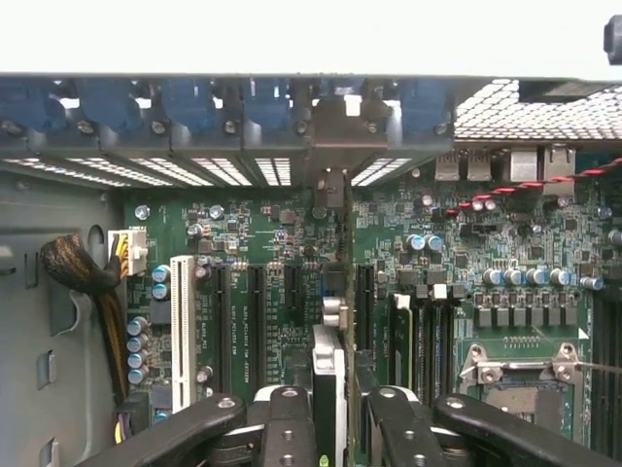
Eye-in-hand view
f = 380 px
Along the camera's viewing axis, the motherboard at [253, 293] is 8.5 inches out.
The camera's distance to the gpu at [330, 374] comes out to 5.0 inches.
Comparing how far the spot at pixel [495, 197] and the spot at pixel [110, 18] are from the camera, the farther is the spot at pixel [495, 197].
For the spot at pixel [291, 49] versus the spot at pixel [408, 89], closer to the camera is the spot at pixel [291, 49].
